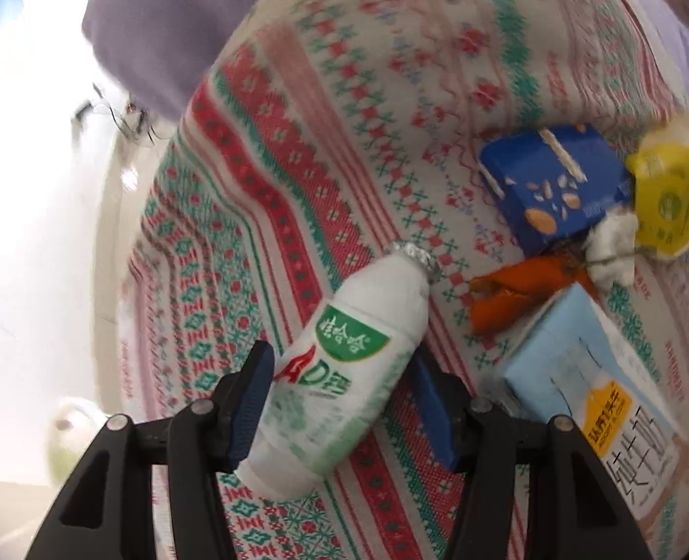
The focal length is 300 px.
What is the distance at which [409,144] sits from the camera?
4.91 inches

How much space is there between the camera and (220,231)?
0.518ft

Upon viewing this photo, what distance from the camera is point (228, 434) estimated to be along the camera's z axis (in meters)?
0.067

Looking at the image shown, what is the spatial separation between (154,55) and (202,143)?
58 millimetres

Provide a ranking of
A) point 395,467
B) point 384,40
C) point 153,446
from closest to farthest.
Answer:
point 153,446, point 384,40, point 395,467

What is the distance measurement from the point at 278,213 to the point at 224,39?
0.317 feet

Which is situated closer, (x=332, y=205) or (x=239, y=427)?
(x=239, y=427)

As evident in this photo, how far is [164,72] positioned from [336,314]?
0.143 meters

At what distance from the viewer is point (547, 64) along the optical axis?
8.8cm

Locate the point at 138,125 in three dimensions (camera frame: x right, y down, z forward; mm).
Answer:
(-918, -685, 974)

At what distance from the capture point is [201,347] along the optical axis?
0.487 feet

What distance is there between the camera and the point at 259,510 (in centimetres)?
11.0

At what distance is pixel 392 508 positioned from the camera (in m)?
0.101

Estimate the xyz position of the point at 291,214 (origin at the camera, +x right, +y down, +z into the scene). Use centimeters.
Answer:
(-2.8, -3.5, 15.5)

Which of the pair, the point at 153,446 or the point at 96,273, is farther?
the point at 96,273

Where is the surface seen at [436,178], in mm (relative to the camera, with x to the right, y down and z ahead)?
(49, -53, 146)

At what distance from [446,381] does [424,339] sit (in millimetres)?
39

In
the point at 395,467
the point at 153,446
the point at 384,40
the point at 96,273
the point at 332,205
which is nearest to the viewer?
the point at 153,446

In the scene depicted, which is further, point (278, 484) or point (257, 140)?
point (257, 140)

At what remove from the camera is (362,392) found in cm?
9.3

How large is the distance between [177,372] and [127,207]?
0.915 metres

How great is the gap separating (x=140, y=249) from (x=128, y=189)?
94.5cm

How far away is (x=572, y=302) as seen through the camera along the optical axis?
0.289 ft
